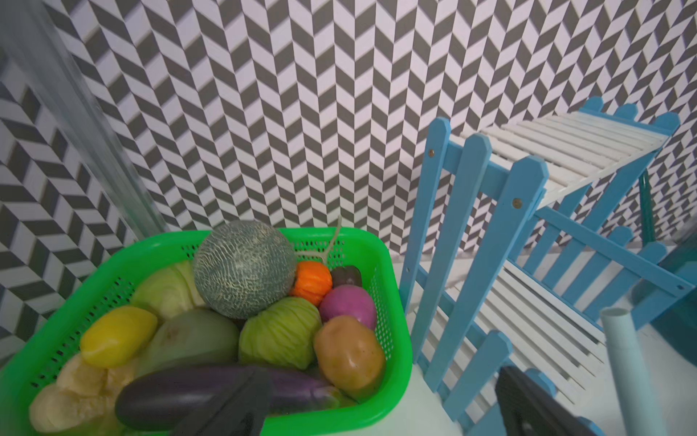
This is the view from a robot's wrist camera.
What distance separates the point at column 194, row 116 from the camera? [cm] Looks like 31.1 centimetres.
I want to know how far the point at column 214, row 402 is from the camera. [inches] Looks like 2.8 inches.
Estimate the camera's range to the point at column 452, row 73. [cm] I'd say 34.1 centimetres.
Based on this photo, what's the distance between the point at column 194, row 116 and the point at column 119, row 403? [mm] I'd say 289 millimetres.
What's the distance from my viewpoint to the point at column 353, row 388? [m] 0.248 metres, roughly.
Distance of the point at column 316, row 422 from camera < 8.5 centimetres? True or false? false
